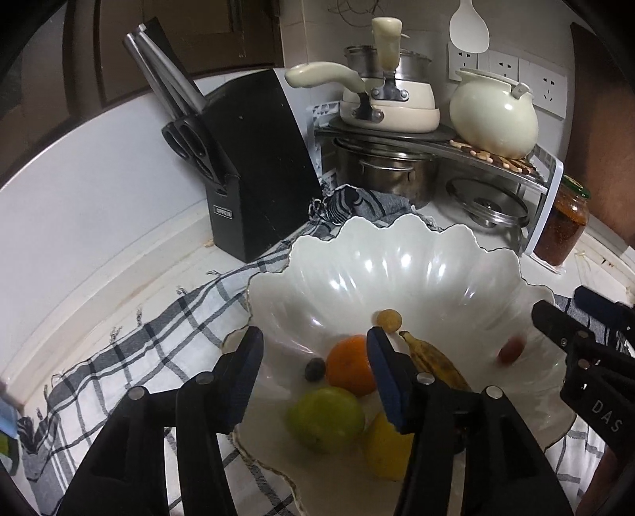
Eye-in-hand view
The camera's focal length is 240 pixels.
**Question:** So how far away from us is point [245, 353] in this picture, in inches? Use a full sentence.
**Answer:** From where the picture was taken, point [245, 353] is about 3.7 in away.

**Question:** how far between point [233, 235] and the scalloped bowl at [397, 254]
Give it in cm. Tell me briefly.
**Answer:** Straight-line distance, point [233, 235] to the scalloped bowl at [397, 254]: 19.8 cm.

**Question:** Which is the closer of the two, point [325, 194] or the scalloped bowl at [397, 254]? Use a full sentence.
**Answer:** Of the scalloped bowl at [397, 254] and point [325, 194], the one nearer the lens is the scalloped bowl at [397, 254].

